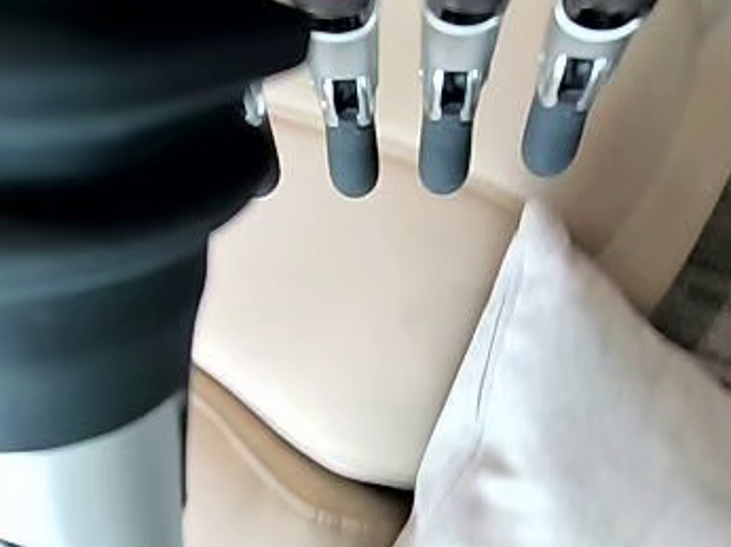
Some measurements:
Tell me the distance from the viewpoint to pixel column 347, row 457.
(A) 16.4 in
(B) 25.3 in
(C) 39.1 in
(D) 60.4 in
A
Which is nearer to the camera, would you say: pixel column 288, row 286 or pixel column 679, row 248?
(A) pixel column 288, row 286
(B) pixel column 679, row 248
A
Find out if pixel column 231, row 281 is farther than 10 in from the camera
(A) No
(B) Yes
B
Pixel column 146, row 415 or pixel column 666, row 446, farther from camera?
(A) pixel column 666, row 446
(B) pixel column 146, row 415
A
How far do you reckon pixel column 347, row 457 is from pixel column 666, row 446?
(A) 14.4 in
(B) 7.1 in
B
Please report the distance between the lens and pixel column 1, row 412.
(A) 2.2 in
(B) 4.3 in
A
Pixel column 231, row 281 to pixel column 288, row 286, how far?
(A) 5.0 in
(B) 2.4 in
B
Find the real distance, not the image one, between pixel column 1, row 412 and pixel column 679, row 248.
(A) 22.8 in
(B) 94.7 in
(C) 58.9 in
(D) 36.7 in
A
